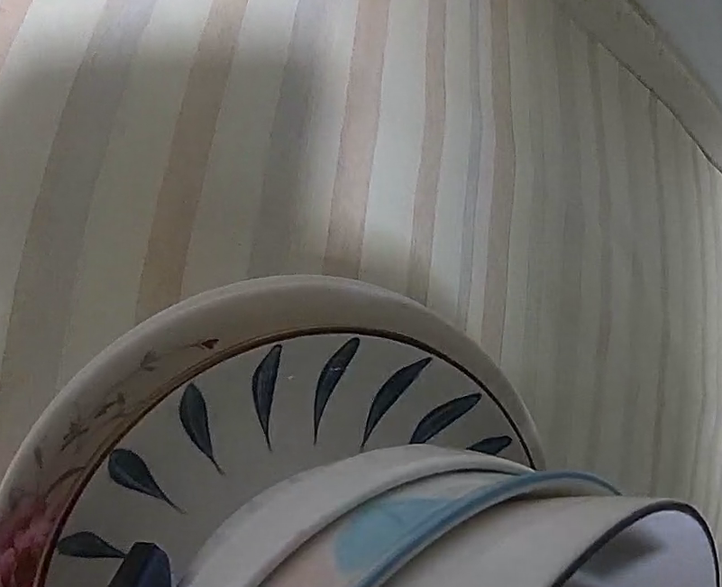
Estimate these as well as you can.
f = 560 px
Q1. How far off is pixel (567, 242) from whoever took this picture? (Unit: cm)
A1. Roughly 28.9 cm.

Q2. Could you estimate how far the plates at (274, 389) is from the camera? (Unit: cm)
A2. It's roughly 13.8 cm from the lens.

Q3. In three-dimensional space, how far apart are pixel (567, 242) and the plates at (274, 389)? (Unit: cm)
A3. Estimated: 21.0 cm.

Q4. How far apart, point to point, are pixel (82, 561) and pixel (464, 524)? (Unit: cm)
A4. Somewhere around 8.6 cm.

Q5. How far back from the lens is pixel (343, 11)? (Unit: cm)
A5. It's roughly 22.8 cm from the lens.

